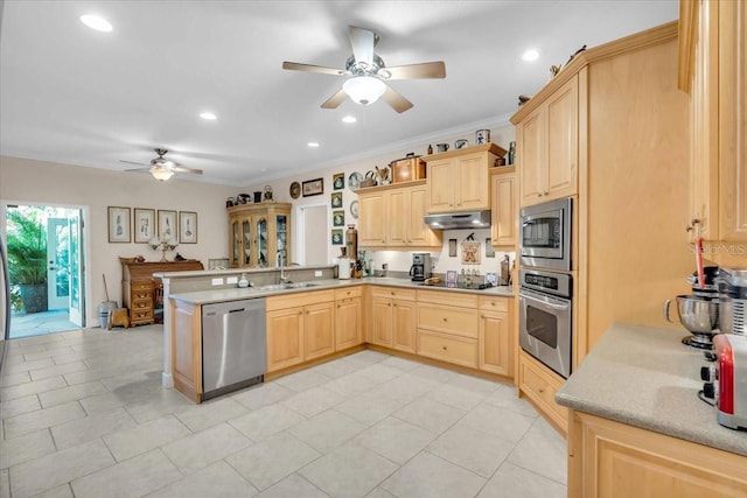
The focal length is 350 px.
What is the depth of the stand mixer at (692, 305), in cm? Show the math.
Edge pixels: (705, 266), (704, 349)
True size ≈ 37.0 cm
Size in pixels = √((705 - 704)² + (349 - 266)²) = 83 px
Distance from the camera = focal length · true size / size in pixels = 350 · 37.0 / 83 = 156.0 cm
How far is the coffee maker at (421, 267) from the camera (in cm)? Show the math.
Edge pixels: (420, 252), (420, 282)
True size ≈ 38.4 cm
Size in pixels = 282 - 252 = 30 px
Distance from the camera = focal length · true size / size in pixels = 350 · 38.4 / 30 = 448.0 cm
